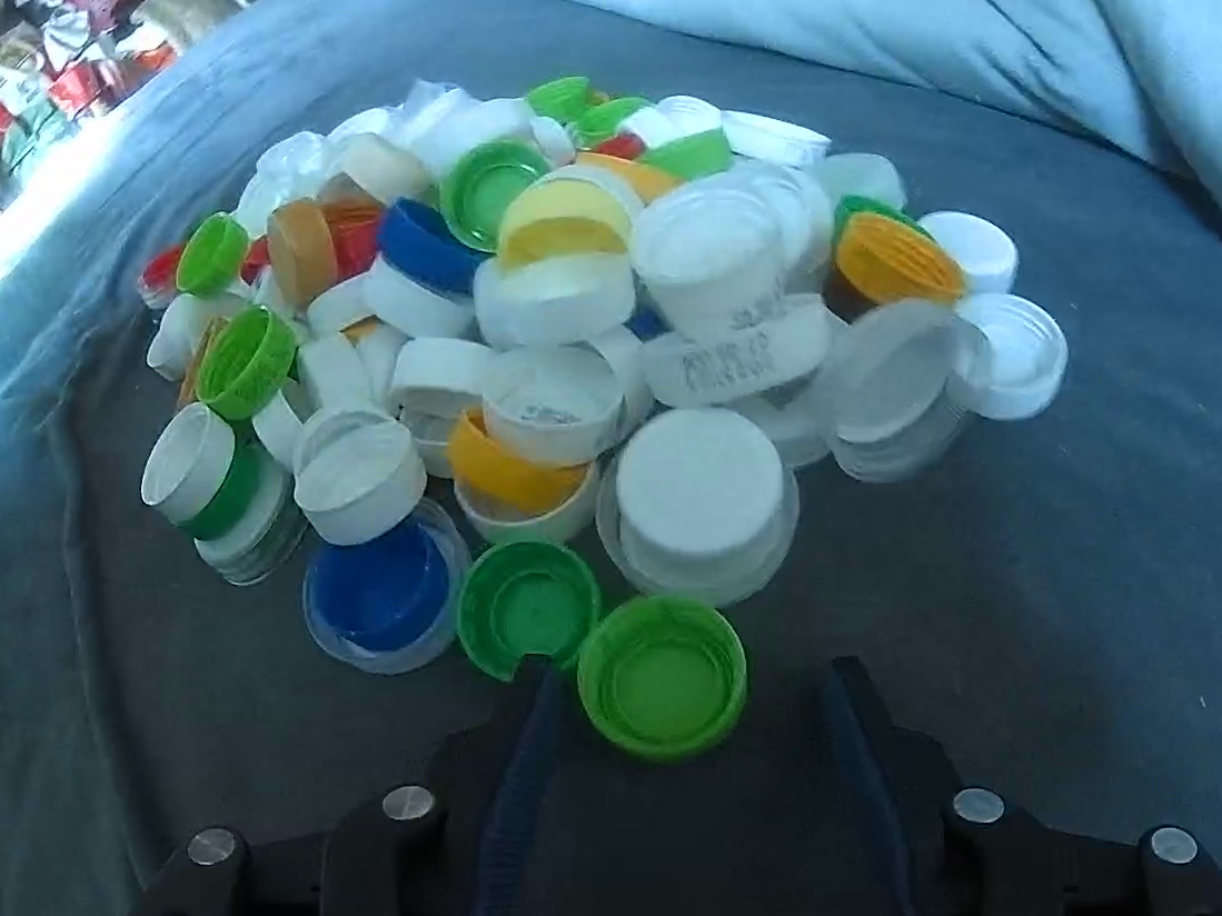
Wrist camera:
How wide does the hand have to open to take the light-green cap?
2.9 centimeters
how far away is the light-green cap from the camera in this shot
11.5 centimeters
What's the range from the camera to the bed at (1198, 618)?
11.1 centimeters
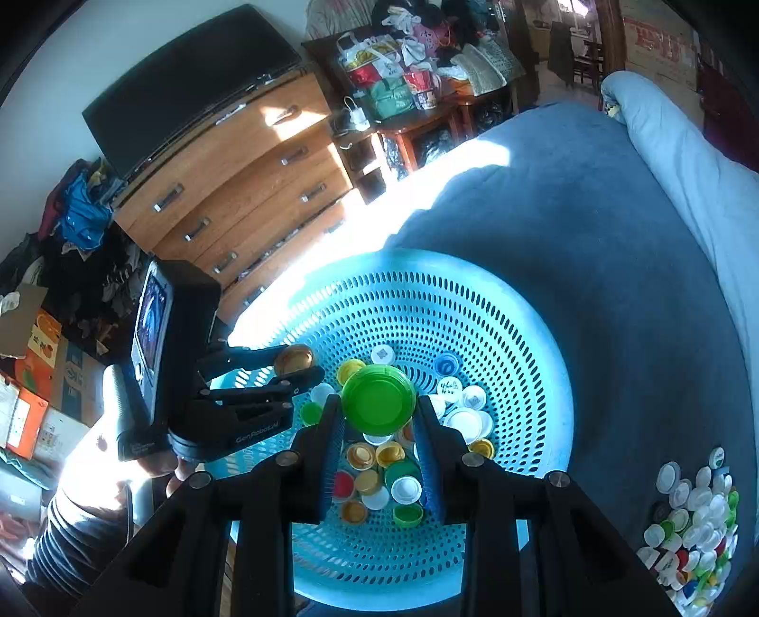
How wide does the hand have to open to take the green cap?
3.0 centimeters
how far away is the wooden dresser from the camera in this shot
81.7 centimeters
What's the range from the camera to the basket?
28.7 centimeters
